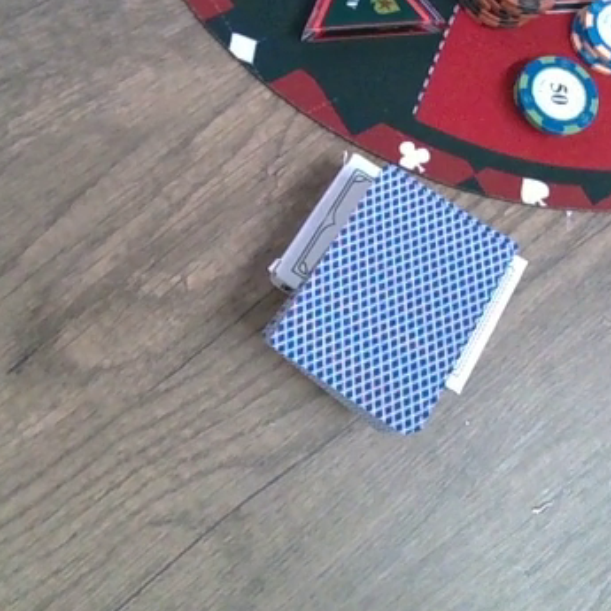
Suppose a hand passes sideways just in front of the lens, blocking the blue diamond-backed playing card seen at (x=379, y=324) earlier than the blue-edged chip seen at (x=556, y=91). From which side, right or left, did it enter?
Left.
Suppose the robot is aiming for the blue-edged chip seen at (x=556, y=91) but is positioned above the blue diamond-backed playing card seen at (x=379, y=324) by mistake. To fix this, should it move left or right?
Right.
